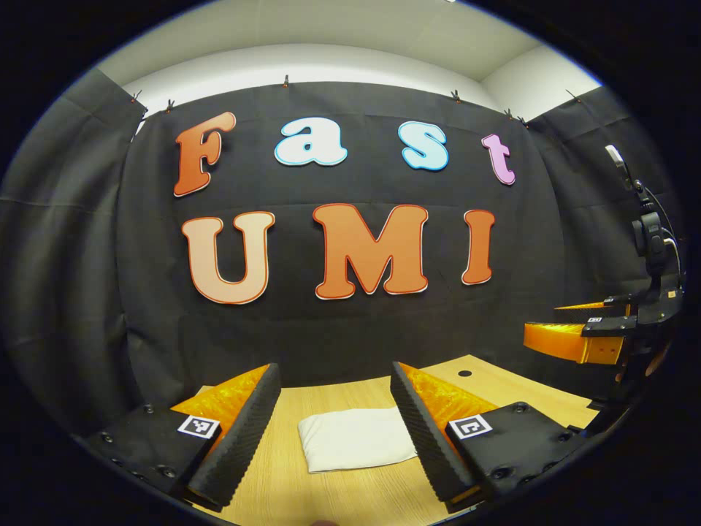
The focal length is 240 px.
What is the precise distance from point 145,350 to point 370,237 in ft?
2.913

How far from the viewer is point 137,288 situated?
0.538 meters

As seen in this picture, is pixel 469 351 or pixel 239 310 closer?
pixel 239 310

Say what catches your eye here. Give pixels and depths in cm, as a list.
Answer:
- wooden counter (511, 387): 57.5 cm
- trousers (356, 438): 41.4 cm

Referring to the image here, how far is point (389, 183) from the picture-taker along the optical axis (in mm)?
722

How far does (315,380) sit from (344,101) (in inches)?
46.40

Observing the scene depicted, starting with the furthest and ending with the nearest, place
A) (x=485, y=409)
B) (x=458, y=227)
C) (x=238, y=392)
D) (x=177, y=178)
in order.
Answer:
(x=458, y=227) → (x=177, y=178) → (x=238, y=392) → (x=485, y=409)

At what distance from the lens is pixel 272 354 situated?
2.237ft

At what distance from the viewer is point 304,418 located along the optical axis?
51.8cm

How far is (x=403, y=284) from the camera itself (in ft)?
2.441

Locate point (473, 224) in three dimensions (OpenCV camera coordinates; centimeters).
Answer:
(47.7, -16.8, 80.4)

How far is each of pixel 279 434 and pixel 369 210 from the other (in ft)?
2.625

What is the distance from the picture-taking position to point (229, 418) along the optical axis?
69mm

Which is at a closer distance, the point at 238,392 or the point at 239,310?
the point at 238,392

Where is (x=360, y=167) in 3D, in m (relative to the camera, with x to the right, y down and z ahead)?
(0.036, -0.351, 0.702)

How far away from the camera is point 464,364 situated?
829mm

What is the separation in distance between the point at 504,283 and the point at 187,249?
1.256m

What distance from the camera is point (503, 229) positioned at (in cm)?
87.8
